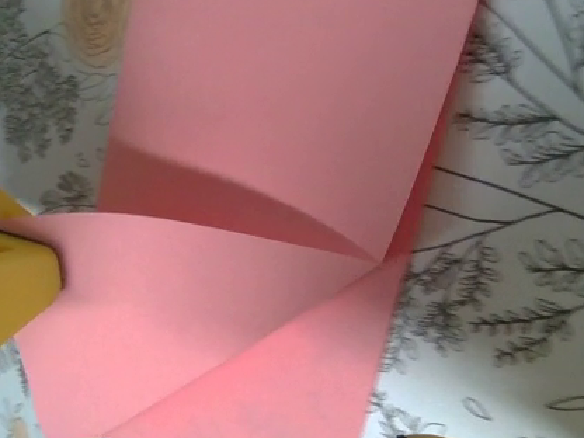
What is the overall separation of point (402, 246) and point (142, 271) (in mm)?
66

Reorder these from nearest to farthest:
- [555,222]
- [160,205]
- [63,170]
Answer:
1. [555,222]
2. [160,205]
3. [63,170]

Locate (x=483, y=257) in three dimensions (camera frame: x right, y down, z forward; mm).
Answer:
(37, 8, 110)

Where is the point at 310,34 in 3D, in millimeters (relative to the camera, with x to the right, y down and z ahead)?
(4, -42, 130)

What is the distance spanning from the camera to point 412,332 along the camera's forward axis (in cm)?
11.9

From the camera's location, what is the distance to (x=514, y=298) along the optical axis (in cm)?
10.7

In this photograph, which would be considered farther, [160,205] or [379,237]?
[160,205]

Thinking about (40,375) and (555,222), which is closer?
(555,222)

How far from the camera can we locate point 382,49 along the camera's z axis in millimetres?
120

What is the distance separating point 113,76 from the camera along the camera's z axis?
0.554ft

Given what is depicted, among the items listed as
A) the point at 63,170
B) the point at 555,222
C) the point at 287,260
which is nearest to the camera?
the point at 555,222

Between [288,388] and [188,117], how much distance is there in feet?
0.254

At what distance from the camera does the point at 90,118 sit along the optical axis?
176 mm

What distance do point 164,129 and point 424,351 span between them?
0.304 ft

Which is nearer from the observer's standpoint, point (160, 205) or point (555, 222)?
point (555, 222)

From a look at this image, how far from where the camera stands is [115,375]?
0.157 m

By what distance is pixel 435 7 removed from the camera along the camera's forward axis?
11.4 cm

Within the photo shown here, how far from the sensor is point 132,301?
0.472ft

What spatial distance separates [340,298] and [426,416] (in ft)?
0.103

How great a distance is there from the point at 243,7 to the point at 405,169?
6.0cm

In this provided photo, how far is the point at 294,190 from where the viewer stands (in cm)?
13.3

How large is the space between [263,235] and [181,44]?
0.059 m

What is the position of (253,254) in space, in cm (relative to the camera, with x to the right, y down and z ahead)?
(-1.0, 0.9, 13.4)
